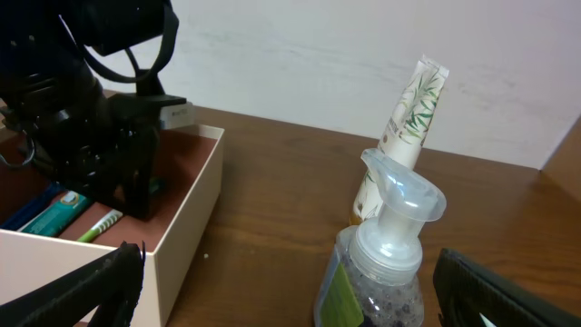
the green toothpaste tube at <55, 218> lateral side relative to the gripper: left
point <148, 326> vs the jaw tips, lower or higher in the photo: lower
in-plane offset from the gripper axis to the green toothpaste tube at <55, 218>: left: 23 centimetres, down: 10 centimetres
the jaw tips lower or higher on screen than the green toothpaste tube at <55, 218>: lower
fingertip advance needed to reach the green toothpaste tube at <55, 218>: 16 centimetres
